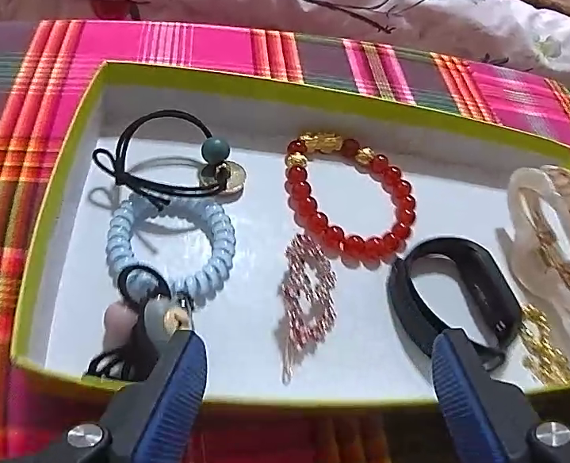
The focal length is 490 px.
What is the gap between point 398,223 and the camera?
0.742 feet

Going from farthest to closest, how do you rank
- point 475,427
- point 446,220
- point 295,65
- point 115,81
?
point 295,65, point 446,220, point 115,81, point 475,427

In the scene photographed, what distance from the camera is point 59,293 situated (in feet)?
0.578

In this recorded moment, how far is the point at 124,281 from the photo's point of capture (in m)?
0.169

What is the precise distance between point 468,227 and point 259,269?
118 millimetres

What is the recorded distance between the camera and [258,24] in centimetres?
53.5

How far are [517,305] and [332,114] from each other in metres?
0.131

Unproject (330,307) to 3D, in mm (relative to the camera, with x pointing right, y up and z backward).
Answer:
(19, -31, -200)

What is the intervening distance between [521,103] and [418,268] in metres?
0.214

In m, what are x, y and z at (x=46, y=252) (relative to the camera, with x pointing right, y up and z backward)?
(-0.088, -0.008, -0.164)

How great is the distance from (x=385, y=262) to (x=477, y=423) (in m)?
0.139

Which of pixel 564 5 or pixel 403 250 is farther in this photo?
pixel 564 5

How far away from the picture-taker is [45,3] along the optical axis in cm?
48.0

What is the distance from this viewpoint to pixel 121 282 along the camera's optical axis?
0.168 meters

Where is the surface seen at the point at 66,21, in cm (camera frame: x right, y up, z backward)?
(-14.4, 13.3, -27.2)

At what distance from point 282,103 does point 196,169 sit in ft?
0.178

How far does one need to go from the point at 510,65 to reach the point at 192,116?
1.889 feet

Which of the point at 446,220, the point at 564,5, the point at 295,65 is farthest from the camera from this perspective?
the point at 564,5

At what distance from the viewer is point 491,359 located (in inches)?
7.24

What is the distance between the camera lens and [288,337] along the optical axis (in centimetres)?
18.8

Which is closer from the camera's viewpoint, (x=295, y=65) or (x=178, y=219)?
(x=178, y=219)

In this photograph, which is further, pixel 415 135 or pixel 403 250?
pixel 415 135

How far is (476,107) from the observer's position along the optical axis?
322 mm
